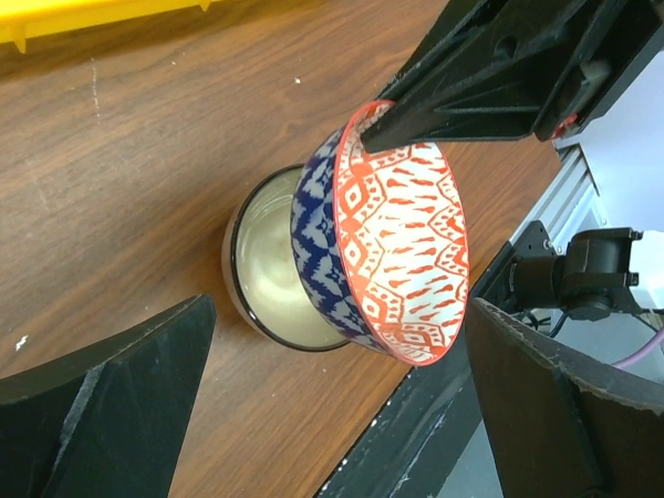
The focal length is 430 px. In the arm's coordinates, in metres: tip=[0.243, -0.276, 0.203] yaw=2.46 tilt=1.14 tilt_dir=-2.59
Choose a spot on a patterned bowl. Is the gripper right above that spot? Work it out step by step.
Patterned bowl: pixel (380, 235)
Going straight down, the gripper lands at: (184, 310)
Error right in the picture ~ 0.068 m
Error up in the picture ~ 0.042 m
Picture right, in the arm's axes = (cos(yaw), sin(yaw)) = (cos(2.46), sin(2.46)) = (-0.777, 0.630)
Picture up, in the arm's axes = (-sin(yaw), cos(yaw)) = (-0.630, -0.777)
Move = error right * picture right + error up * picture up = 0.068 * (-0.777, 0.630) + 0.042 * (-0.630, -0.777) = (-0.079, 0.010) m
New position = tip + move = (0.243, -0.276) + (-0.079, 0.010) = (0.164, -0.266) m
Length of the move = sqrt((-0.079)**2 + 0.010**2) = 0.080 m
Lined up (within 0.02 m)? 0.080 >= 0.02, so no
